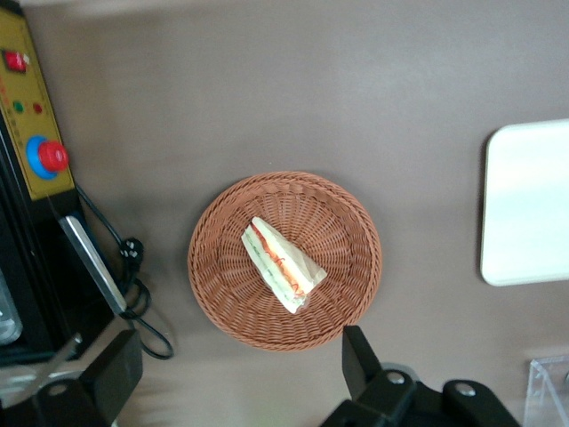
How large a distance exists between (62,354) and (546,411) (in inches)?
33.50

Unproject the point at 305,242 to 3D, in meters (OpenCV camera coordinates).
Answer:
(0.029, 0.038, 0.545)

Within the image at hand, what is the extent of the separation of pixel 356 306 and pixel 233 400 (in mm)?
313

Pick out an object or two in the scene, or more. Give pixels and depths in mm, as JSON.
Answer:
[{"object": "sandwich", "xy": [283, 265], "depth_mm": 477}, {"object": "reddish-brown wicker basket", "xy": [337, 231], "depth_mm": 551}]

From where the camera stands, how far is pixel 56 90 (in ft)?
1.64

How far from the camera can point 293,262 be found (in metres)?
0.47

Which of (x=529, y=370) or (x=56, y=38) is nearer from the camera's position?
(x=56, y=38)

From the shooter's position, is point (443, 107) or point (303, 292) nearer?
point (303, 292)

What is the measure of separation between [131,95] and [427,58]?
1.433 feet

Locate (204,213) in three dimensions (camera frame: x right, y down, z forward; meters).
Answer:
(-0.118, -0.006, 0.497)

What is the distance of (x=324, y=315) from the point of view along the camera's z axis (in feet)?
1.88

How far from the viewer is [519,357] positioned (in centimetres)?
63.6

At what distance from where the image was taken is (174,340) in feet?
2.01

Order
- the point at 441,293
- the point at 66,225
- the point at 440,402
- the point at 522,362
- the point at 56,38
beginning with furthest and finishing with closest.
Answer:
the point at 522,362 → the point at 441,293 → the point at 56,38 → the point at 66,225 → the point at 440,402

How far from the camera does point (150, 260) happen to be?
1.874ft

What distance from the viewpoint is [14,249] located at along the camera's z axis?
42.0cm

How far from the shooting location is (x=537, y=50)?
500mm
